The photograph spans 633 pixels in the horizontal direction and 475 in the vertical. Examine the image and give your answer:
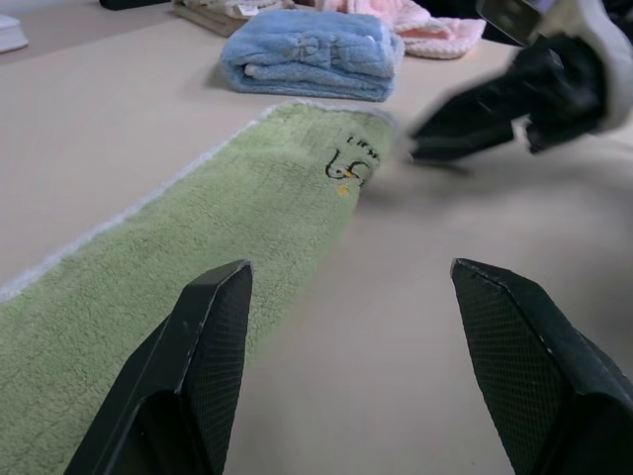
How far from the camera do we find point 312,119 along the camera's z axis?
0.289 metres

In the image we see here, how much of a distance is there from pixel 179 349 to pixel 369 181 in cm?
21.1

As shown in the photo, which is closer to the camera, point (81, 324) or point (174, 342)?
point (174, 342)

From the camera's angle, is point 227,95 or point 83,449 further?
point 227,95

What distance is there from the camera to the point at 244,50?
342 mm

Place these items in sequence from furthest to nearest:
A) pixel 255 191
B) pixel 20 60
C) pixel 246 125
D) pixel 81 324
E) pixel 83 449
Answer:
pixel 20 60, pixel 246 125, pixel 255 191, pixel 81 324, pixel 83 449

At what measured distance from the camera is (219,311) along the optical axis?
7.6cm

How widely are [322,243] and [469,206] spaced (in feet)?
0.335

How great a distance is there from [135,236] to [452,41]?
0.453 meters

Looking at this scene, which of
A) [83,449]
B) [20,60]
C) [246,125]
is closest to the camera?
[83,449]

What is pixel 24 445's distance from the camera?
0.408ft

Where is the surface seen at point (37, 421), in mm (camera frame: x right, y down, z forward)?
(-94, 61, 130)

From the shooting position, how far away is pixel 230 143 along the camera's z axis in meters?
0.272

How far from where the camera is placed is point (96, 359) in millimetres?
148

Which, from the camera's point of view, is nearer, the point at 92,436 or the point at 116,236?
the point at 92,436

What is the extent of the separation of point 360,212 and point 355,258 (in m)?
0.040

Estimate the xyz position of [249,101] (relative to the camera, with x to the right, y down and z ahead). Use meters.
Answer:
(-0.060, -0.125, 0.350)

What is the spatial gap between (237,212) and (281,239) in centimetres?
3.2

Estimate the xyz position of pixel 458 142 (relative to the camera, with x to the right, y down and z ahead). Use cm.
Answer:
(8.3, -5.8, 22.8)

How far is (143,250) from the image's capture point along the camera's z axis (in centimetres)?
19.3

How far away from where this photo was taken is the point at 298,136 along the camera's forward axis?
27.2 cm

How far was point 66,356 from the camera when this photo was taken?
0.483ft

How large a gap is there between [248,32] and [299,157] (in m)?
0.191
